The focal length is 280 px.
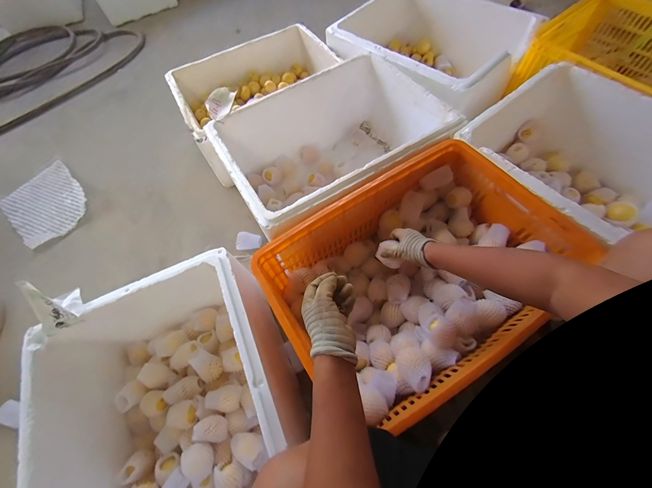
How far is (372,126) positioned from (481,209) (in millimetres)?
559

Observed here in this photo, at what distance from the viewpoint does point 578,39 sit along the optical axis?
112.3 cm

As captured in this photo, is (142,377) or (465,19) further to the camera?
(465,19)

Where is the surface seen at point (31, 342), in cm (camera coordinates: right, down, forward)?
(-60.3, 20.2, 58.3)

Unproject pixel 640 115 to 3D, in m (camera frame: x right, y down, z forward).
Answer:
(0.835, -0.341, 0.756)

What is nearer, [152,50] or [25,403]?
[25,403]

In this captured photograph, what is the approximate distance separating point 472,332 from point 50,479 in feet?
2.66

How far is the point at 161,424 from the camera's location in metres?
0.68

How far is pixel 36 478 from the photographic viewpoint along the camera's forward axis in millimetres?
483

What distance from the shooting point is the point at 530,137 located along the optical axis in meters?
0.94

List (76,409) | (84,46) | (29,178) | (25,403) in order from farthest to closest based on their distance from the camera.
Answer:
(84,46) → (29,178) → (76,409) → (25,403)

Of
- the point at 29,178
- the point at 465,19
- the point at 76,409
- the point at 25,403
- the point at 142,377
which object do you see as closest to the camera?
the point at 25,403

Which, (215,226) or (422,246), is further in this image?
(215,226)

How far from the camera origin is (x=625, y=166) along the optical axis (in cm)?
82.5

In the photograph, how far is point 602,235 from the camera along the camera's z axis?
0.57 meters

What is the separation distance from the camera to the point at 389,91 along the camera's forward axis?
2.972ft

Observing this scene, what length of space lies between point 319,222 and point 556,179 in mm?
775

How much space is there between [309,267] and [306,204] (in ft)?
0.65

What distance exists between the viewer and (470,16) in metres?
1.08

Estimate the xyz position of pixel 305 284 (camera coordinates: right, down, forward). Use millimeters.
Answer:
(-52, 105, 730)

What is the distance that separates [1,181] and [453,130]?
177.4 centimetres

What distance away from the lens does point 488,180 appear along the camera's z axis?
2.244ft

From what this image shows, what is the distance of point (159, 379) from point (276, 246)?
466 mm
